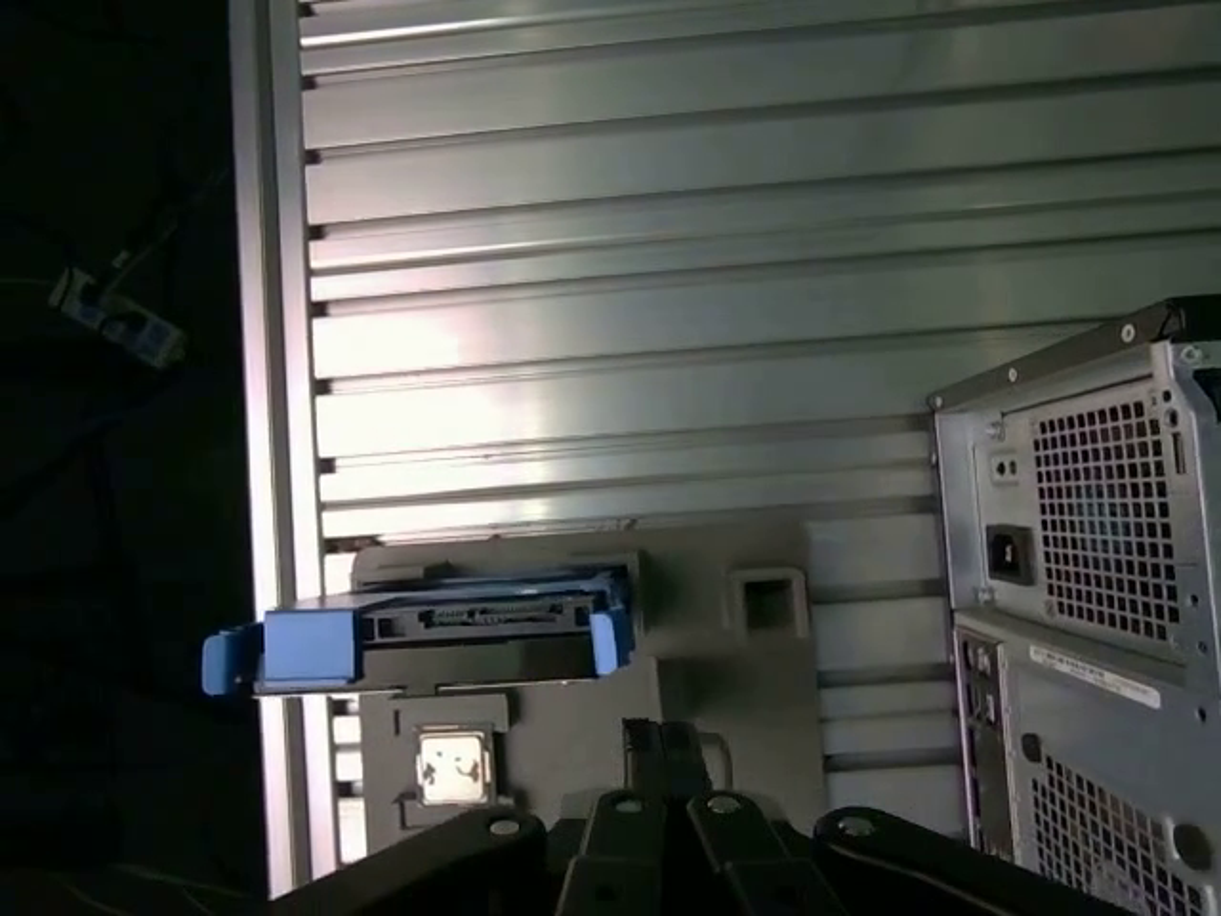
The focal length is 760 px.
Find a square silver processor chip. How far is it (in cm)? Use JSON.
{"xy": [455, 762], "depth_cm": 34.4}
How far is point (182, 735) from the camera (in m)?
1.201
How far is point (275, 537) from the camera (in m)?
0.374
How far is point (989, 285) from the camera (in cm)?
36.4
